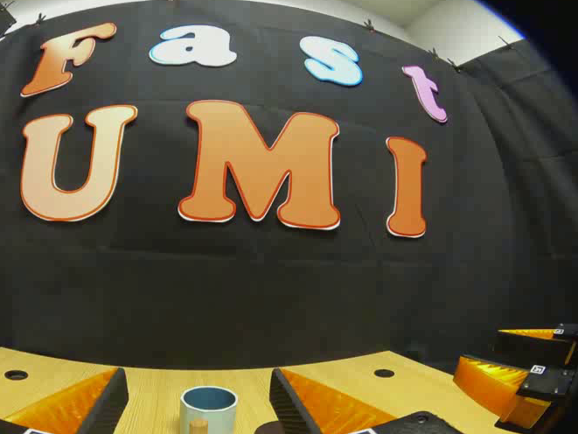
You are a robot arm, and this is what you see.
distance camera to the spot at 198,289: 57.0 cm
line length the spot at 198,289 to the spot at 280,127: 48.6 cm
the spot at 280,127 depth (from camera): 67.8 cm
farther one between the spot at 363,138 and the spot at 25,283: the spot at 363,138
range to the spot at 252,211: 61.2 cm
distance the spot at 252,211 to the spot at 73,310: 49.2 cm
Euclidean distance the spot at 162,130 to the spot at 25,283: 54.2 cm
